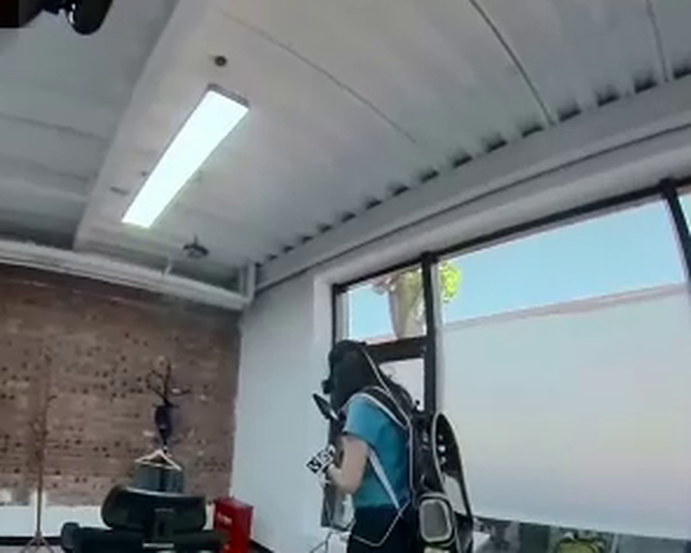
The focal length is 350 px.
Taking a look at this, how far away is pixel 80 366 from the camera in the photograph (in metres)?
2.50

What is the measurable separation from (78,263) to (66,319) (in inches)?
23.24

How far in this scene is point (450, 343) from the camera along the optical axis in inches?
112.36

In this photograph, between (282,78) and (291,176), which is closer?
(282,78)

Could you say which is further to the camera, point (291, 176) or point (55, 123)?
point (291, 176)

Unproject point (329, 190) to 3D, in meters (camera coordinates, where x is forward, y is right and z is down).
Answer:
(2.840, -0.105, -0.641)

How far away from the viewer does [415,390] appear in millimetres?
2858

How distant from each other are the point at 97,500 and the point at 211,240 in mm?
2785

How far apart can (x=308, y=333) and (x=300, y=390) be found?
0.53 meters

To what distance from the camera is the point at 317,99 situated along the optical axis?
203.5cm

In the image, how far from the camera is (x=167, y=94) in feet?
5.83

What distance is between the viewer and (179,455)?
2.98 m

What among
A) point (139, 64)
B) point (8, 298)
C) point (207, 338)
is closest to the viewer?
point (139, 64)

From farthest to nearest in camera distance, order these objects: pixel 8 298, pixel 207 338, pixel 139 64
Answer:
pixel 207 338 → pixel 8 298 → pixel 139 64

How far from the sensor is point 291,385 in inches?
129.82

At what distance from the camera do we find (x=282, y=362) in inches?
136.58

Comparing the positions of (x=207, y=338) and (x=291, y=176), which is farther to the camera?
(x=207, y=338)

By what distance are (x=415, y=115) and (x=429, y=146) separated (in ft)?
0.96

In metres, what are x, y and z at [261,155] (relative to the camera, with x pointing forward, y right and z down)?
(2.376, -0.504, -0.810)

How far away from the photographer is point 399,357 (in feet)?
9.95

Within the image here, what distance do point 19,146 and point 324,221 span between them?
2.42 m

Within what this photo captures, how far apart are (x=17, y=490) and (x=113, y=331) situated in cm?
179.8

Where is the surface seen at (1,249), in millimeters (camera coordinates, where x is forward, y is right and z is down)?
(1992, -2629, -432)
